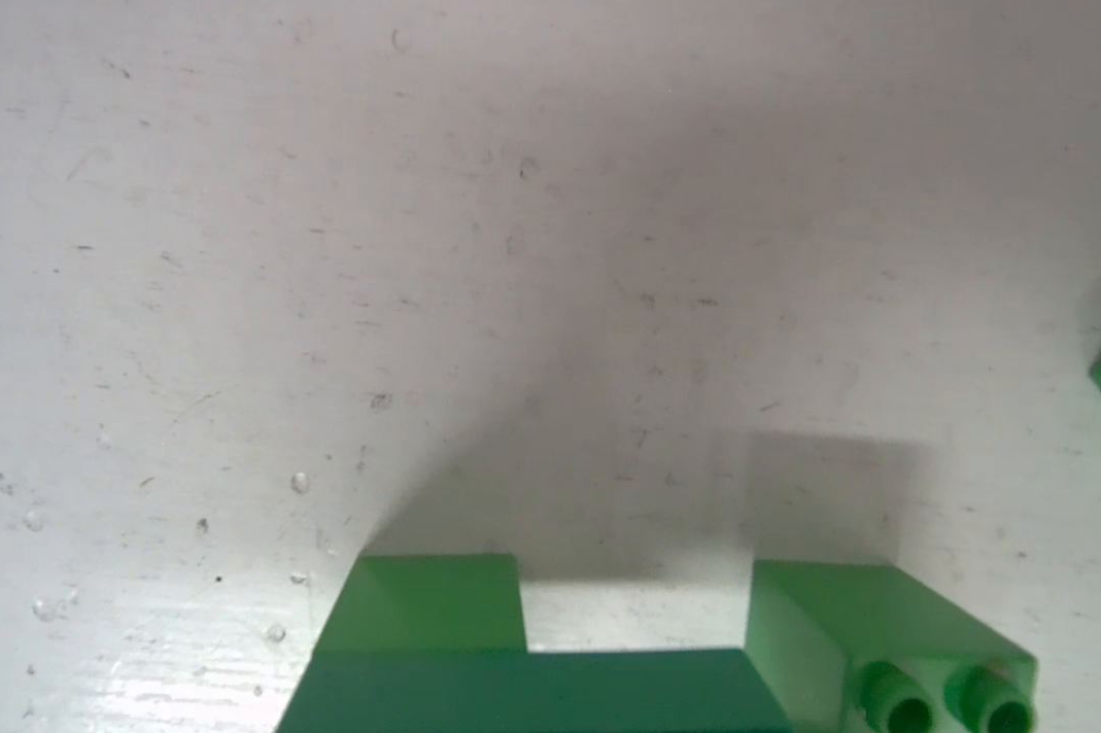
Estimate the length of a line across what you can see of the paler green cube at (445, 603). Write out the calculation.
Actual size ≈ 3.1 cm
Edge pixels: (335, 606), (521, 601)
Size in the image = √((521 − 335)² + (606 − 601)²) = 186 px
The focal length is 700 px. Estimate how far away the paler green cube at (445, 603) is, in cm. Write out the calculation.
Depth = focal length × actual size ÷ size in the image = 700 × 3.1 ÷ 186 = 11.7 cm
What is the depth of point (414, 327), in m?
0.132
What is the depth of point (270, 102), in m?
0.124
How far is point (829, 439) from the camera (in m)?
0.142
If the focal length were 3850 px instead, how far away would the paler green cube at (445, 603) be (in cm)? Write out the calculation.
Depth = focal length × actual size ÷ size in the image = 3850 × 3.1 ÷ 186 = 64.2 cm
